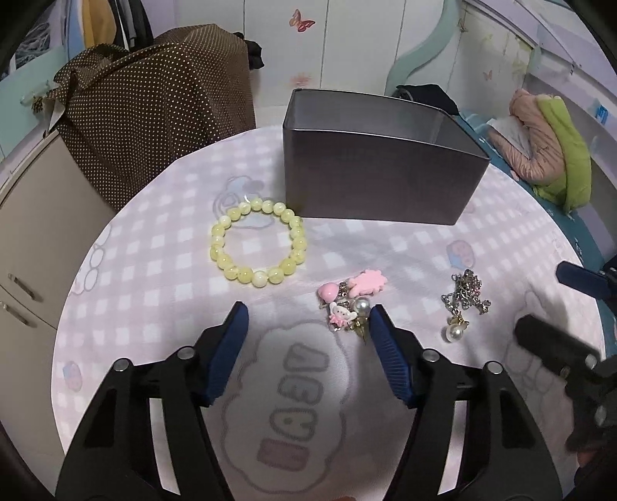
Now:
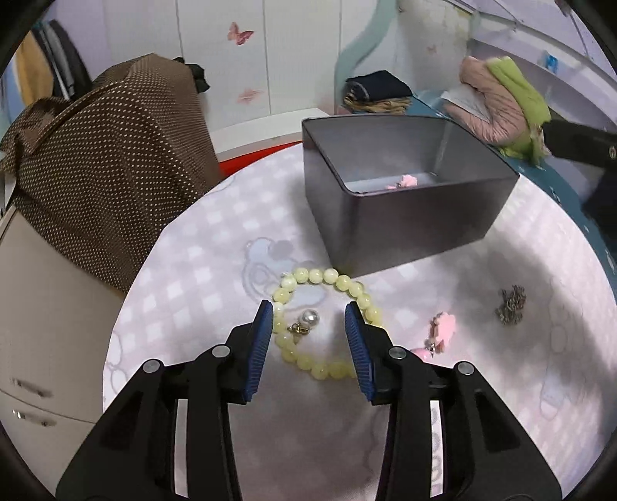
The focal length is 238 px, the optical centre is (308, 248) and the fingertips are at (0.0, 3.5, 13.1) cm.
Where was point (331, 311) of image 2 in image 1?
[269, 235]
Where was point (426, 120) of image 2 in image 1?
[416, 106]
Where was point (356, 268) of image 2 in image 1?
[304, 208]
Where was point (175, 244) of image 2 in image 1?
[179, 171]
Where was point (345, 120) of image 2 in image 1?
[337, 94]
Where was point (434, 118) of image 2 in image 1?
[424, 106]
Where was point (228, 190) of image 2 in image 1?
[235, 141]
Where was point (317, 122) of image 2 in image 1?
[307, 91]
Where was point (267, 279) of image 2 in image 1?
[232, 204]
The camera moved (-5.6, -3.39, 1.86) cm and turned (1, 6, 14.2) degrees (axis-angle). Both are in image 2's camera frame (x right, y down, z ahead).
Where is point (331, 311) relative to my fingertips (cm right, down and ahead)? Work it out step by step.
Same point in image 1: (269, 235)
Lens distortion: small
Without the rotation = (269, 235) rotated by (-1, -6, -14.2) degrees = (242, 252)
Disparity in x = 242 - 331 = -89 px
Pixels from centre = 242 - 308 = -66 px
Depth = (focal length × move right - pixels from centre × move ahead) / disparity = (238 × (-5.6) - (-66) × 1.86) / (-89) = (-1332.8 - (-122.76)) / (-89) = -1210.04 / (-89) = 13.6 cm
Right of the camera ≈ 1.3 cm
Down from the camera ≈ 3.8 cm
Offset = (right, down, depth) - fingertips = (1.3, 3.8, 13.6) - (0.0, 3.5, 13.1) = (1.3, 0.3, 0.5) cm
Would the fingertips close on that exact spot? yes
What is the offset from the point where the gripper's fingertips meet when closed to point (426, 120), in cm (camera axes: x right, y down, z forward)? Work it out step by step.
Same point in image 1: (416, 106)
Lens distortion: too large to triangulate
Depth ≈ 16.5 cm
Right of the camera ≈ 10.1 cm
Down from the camera ≈ -11.1 cm
Offset = (right, down, depth) - fingertips = (10.1, -11.1, 16.5) - (0.0, 3.5, 13.1) = (10.1, -14.6, 3.4) cm
Would the fingertips close on that exact spot? no
